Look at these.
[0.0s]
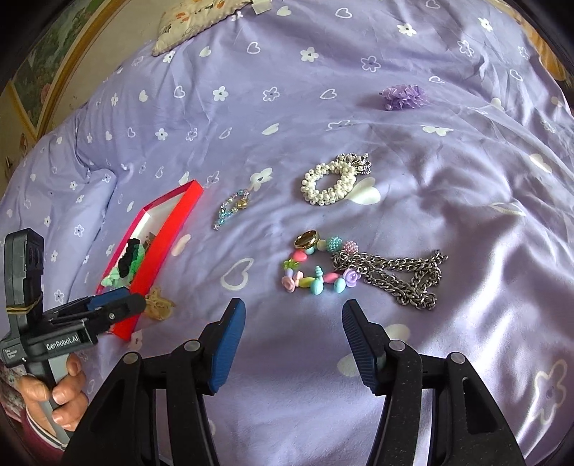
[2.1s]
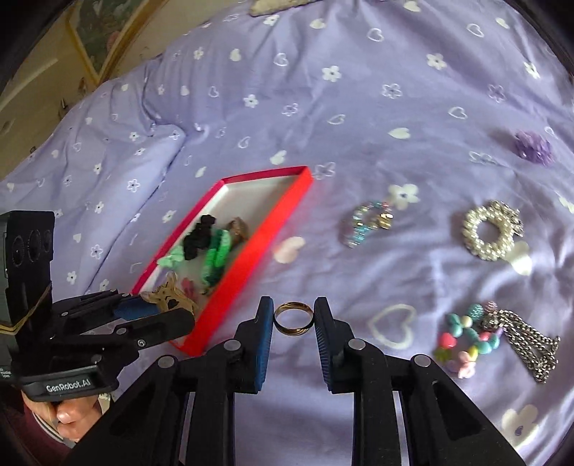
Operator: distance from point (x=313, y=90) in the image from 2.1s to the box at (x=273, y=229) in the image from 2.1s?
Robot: The distance separating point (x=313, y=90) in the image from 2.1s and the box at (x=273, y=229) in the image from 2.1s is roughly 0.392 m.
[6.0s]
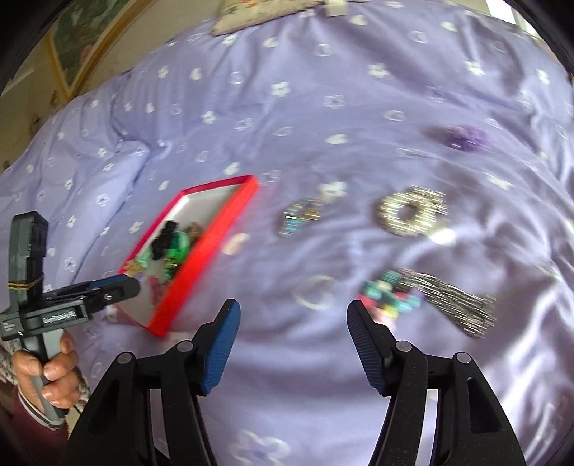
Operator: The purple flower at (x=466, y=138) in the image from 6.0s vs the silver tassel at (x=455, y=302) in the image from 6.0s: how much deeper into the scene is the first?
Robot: The depth offset of the purple flower at (x=466, y=138) in the image from 6.0s relative to the silver tassel at (x=455, y=302) in the image from 6.0s is 0.099 m.
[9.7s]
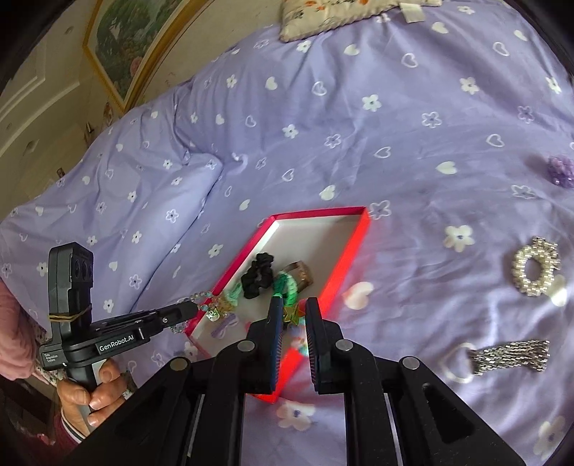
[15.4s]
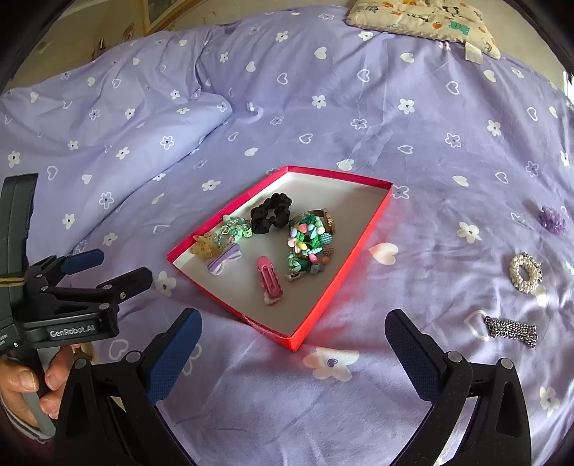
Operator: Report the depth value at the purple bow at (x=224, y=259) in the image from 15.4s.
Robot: The distance from the camera to the purple bow at (x=224, y=259) in the image from 15.4s is 0.270 m.
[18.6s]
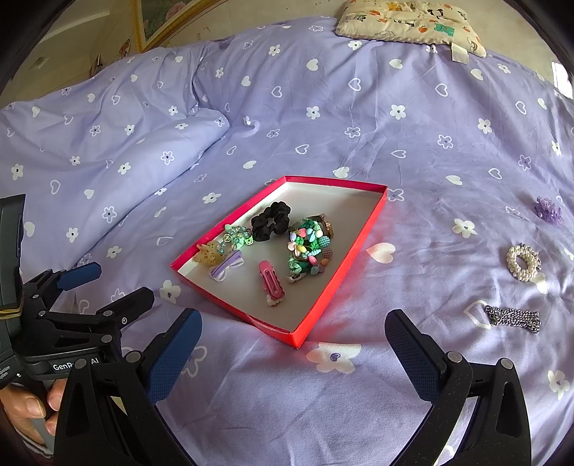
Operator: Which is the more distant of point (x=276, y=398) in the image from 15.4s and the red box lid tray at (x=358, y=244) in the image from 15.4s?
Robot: Of point (x=276, y=398) in the image from 15.4s and the red box lid tray at (x=358, y=244) in the image from 15.4s, the one farther from the camera is the red box lid tray at (x=358, y=244) in the image from 15.4s.
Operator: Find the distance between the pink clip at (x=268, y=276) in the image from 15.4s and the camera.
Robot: As far as I can tell, the pink clip at (x=268, y=276) in the image from 15.4s is 0.237 m from the camera.
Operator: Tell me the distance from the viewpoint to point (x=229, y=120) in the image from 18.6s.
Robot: From where the picture was taken, point (x=229, y=120) in the image from 18.6s is about 0.710 m away.
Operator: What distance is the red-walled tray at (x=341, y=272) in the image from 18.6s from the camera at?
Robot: The distance between the camera and the red-walled tray at (x=341, y=272) in the image from 18.6s comes out to 0.216 m.
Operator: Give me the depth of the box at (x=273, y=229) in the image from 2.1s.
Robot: Seen from the camera, the box at (x=273, y=229) in the image from 2.1s lies at a depth of 0.265 m.
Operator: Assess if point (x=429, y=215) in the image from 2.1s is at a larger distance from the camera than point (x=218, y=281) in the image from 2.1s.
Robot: no
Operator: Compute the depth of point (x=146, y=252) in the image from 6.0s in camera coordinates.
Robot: The z-distance from the camera to point (x=146, y=252) in the image from 6.0s is 0.341 m.
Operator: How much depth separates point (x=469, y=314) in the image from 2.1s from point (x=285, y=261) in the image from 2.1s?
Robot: With point (x=469, y=314) in the image from 2.1s set to zero depth, point (x=285, y=261) in the image from 2.1s sits at 0.115 m.
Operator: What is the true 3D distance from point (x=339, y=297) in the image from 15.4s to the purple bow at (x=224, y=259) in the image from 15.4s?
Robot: Taking depth into account, point (x=339, y=297) in the image from 15.4s and the purple bow at (x=224, y=259) in the image from 15.4s are 0.148 m apart.
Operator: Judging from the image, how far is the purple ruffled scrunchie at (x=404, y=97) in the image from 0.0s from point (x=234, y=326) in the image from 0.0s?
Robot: The segment joining the purple ruffled scrunchie at (x=404, y=97) in the image from 0.0s and point (x=234, y=326) in the image from 0.0s has a length of 0.366 m.
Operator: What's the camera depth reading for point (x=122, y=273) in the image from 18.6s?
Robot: Relative to the camera, point (x=122, y=273) in the image from 18.6s sits at a depth of 0.324 m.
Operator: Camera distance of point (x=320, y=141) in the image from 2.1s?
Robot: The distance between the lens and point (x=320, y=141) in the image from 2.1s is 0.381 m.
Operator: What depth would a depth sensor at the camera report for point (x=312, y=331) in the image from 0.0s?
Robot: The camera depth at point (x=312, y=331) in the image from 0.0s is 0.134 m.
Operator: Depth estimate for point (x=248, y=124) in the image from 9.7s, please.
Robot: Along the camera's viewing axis, point (x=248, y=124) in the image from 9.7s is 0.600 m out.
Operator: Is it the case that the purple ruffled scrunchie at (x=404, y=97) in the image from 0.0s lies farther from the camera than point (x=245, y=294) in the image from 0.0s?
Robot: yes
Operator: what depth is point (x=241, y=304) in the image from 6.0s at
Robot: The camera is separated from point (x=241, y=304) in the image from 6.0s by 0.212 m.
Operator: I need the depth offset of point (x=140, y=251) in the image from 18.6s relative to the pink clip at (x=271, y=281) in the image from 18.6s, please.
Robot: The depth gap between the pink clip at (x=271, y=281) in the image from 18.6s and the farther point (x=140, y=251) in the image from 18.6s is 0.124 m.
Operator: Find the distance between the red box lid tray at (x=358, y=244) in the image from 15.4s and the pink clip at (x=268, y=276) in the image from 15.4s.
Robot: Measured in 3D, the distance from the red box lid tray at (x=358, y=244) in the image from 15.4s to the pink clip at (x=268, y=276) in the image from 15.4s is 0.103 m.
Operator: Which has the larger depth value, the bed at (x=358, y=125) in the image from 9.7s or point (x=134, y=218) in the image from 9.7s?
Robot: Measured from the camera, the farther of the bed at (x=358, y=125) in the image from 9.7s and point (x=134, y=218) in the image from 9.7s is point (x=134, y=218) in the image from 9.7s.
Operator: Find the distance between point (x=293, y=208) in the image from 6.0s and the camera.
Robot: From the lens, point (x=293, y=208) in the image from 6.0s is about 0.295 m away.
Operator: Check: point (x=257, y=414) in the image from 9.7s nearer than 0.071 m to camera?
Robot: no
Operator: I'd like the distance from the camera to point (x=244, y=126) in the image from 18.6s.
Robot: Point (x=244, y=126) in the image from 18.6s has a depth from the camera of 0.678 m.
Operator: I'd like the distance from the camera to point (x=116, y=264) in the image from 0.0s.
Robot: Point (x=116, y=264) in the image from 0.0s appears at a camera distance of 0.365 m.
